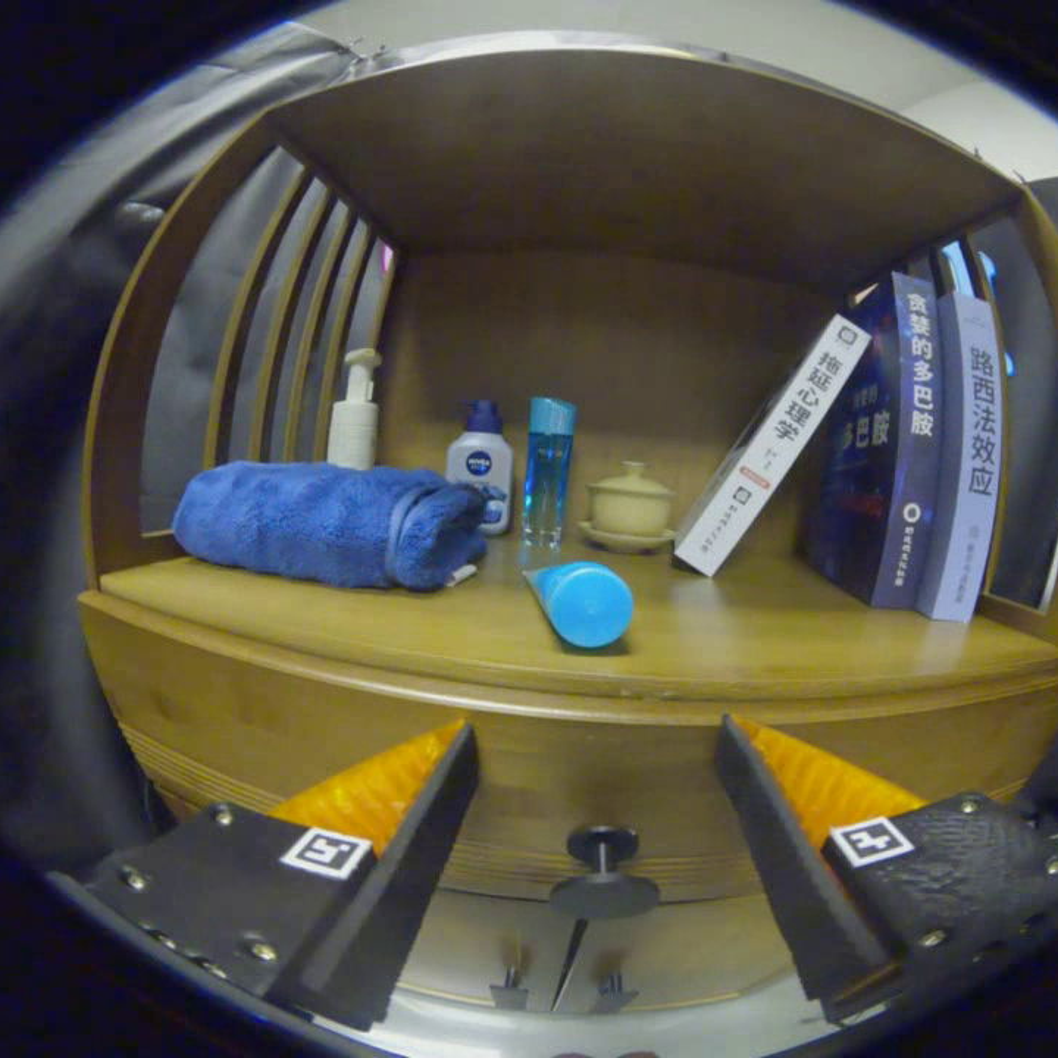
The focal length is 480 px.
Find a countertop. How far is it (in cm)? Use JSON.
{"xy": [791, 639], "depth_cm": 20.5}
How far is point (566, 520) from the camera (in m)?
0.475
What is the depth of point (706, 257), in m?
0.418
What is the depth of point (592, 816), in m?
0.144
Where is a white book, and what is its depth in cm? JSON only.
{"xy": [773, 444], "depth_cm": 30.9}
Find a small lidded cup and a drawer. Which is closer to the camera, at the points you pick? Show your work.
Small lidded cup: at (629, 507), depth ≈ 38.0 cm
Drawer: at (585, 801), depth ≈ 14.3 cm
Comparison: 14.3 < 38.0
Closer to the camera: drawer
